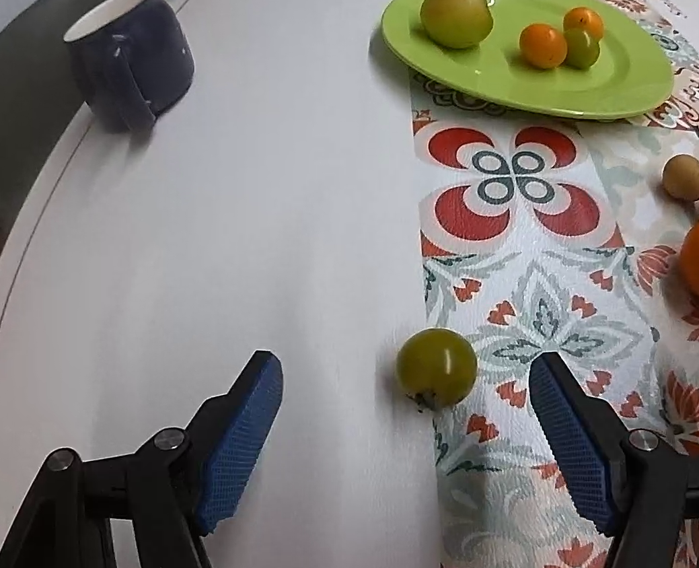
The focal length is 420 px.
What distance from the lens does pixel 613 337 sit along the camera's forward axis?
0.145m

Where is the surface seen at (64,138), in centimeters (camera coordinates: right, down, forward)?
(-25.1, -11.5, 27.8)

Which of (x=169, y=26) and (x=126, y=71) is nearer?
(x=126, y=71)

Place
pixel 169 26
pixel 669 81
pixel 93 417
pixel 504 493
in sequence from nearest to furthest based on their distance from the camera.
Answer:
pixel 504 493 < pixel 93 417 < pixel 669 81 < pixel 169 26

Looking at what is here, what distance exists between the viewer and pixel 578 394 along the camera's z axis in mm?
88

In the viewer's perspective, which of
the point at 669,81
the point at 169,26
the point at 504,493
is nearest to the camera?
the point at 504,493

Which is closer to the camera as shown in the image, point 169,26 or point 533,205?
point 533,205

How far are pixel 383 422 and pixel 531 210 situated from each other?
4.66 inches

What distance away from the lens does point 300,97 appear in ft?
0.808

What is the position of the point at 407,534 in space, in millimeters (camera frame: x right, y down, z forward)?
(17, 88, 126)

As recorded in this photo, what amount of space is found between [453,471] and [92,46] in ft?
0.982

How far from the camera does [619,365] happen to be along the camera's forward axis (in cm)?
14.0

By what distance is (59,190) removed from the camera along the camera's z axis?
246 millimetres

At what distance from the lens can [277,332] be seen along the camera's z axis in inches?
6.70

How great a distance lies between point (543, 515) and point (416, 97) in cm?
22.9

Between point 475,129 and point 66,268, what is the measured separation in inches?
10.02

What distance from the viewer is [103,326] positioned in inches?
7.27

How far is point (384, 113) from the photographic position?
0.744 ft

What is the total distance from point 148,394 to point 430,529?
5.03 inches

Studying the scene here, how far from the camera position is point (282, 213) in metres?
0.201

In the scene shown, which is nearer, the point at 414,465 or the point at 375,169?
the point at 414,465

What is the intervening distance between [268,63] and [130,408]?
249 millimetres

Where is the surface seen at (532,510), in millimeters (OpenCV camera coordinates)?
(62, 83, 121)
